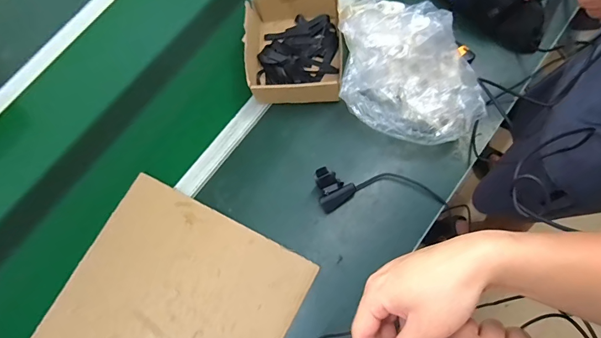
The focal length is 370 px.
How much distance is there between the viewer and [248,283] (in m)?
0.678

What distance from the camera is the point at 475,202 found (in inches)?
37.53

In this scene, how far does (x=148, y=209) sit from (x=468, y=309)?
622mm

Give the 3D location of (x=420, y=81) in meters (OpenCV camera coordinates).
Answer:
(0.235, -0.169, 0.715)

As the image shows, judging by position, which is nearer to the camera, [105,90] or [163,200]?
[163,200]

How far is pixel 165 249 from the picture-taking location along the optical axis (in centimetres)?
70.2

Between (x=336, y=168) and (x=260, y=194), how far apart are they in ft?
0.507

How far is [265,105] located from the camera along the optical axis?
0.768 meters

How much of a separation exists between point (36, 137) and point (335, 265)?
1.019 metres

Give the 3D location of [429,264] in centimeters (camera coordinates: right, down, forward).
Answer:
(10.3, 7.6, 28.4)

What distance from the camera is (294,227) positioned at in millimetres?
702

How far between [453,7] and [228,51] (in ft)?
1.595

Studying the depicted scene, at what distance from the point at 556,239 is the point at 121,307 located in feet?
2.272

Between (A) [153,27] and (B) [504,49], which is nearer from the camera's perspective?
(B) [504,49]

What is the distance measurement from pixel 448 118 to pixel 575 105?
208 mm

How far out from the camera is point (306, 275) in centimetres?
67.5

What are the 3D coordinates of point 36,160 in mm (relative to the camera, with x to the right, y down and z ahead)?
(-805, -21, 1221)

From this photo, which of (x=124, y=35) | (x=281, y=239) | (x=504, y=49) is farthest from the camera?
(x=124, y=35)

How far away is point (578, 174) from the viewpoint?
59.5 centimetres

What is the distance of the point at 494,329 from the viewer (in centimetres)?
31.7

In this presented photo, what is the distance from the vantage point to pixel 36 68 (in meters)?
0.868

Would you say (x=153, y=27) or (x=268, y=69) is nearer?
(x=268, y=69)

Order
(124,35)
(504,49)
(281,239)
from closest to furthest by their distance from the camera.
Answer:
(281,239) → (504,49) → (124,35)
